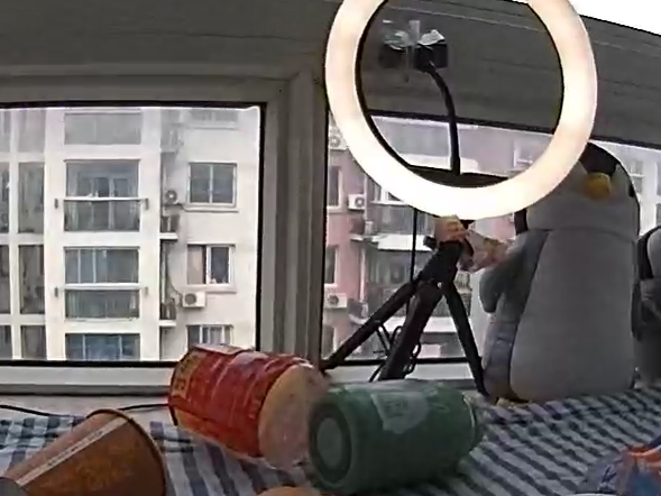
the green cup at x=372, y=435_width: 7.4 cm
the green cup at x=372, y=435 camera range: 45.0 cm
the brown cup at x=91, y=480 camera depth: 36.4 cm
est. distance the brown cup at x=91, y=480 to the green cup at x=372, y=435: 18.9 cm
